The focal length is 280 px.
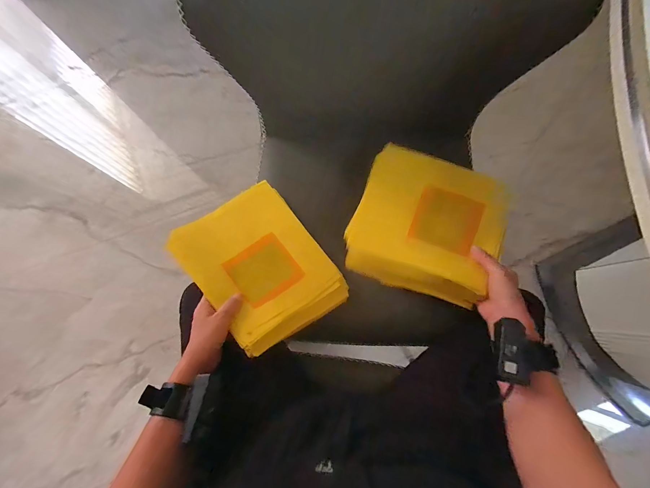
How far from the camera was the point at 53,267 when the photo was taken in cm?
105.0

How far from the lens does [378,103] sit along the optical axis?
0.554 meters

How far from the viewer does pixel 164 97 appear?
1.149 m

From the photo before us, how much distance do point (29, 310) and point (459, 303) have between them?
55.64 inches

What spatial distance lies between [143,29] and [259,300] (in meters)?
1.782

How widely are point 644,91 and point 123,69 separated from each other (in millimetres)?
1634

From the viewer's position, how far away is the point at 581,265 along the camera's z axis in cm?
93.6

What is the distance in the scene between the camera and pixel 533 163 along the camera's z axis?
1092 mm

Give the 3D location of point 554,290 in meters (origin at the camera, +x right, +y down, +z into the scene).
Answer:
(0.761, 0.154, 0.942)

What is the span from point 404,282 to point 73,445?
1.194 meters

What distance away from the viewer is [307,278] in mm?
490

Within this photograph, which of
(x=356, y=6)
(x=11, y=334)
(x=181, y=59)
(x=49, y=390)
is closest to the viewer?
(x=356, y=6)

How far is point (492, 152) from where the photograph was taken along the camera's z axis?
96.3 cm

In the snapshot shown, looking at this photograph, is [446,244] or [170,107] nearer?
[446,244]

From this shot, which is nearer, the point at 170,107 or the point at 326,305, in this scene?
the point at 326,305

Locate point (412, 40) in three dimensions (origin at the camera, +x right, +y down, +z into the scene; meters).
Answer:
(0.152, -0.353, 0.493)

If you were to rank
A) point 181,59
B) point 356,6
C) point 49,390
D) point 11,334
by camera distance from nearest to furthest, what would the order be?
point 356,6 → point 49,390 → point 11,334 → point 181,59

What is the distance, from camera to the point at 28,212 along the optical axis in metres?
1.065

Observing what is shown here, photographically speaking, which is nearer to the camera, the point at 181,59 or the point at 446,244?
the point at 446,244

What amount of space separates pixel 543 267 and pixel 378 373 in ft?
2.640

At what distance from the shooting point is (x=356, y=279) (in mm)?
525

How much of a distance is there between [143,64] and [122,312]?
103.6 cm

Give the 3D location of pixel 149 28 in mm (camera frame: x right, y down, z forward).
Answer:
(-923, -1129, 1492)
